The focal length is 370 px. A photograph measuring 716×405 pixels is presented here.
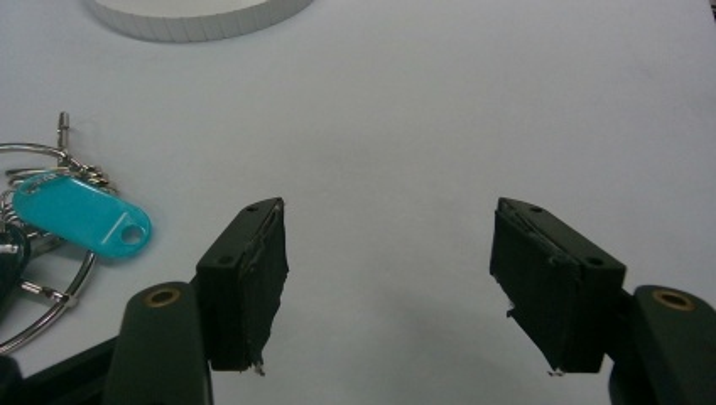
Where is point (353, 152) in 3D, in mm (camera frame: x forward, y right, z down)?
(175, -2, -23)

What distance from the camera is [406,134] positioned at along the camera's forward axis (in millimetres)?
182

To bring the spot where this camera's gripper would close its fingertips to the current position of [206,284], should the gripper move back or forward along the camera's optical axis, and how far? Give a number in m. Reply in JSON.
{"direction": "back", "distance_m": 0.044}

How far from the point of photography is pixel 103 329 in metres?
0.13

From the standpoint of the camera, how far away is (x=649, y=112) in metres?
0.19

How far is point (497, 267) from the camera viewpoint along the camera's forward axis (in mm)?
95

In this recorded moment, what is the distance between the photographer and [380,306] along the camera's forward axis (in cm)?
13.7

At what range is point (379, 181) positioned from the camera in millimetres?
167

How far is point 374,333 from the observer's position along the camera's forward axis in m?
0.13

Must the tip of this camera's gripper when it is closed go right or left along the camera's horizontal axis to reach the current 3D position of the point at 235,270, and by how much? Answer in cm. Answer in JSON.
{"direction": "left", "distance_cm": 3.1}

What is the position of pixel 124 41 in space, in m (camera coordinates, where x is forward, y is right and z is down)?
(0.218, -0.140, -0.097)

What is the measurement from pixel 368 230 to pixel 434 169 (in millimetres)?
45

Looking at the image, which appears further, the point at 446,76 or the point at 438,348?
the point at 446,76

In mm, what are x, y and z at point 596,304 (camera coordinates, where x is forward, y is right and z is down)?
(67, 44, 19)

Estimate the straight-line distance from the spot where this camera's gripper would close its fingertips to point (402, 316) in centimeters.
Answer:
4.3

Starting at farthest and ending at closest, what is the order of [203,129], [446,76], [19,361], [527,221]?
[446,76] > [203,129] > [19,361] > [527,221]

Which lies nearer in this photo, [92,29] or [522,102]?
[522,102]

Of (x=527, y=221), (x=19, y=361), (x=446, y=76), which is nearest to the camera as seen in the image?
(x=527, y=221)

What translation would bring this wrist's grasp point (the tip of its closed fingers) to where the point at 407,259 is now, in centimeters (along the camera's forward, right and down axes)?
(3.4, 1.1, 1.6)

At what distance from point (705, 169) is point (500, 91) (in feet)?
0.33

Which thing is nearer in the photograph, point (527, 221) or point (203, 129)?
point (527, 221)

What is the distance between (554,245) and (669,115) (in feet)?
0.59

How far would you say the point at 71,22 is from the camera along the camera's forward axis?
227mm

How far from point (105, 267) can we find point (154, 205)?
0.101 ft

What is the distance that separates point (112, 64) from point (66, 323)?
14.7 centimetres

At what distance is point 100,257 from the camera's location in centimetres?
14.5
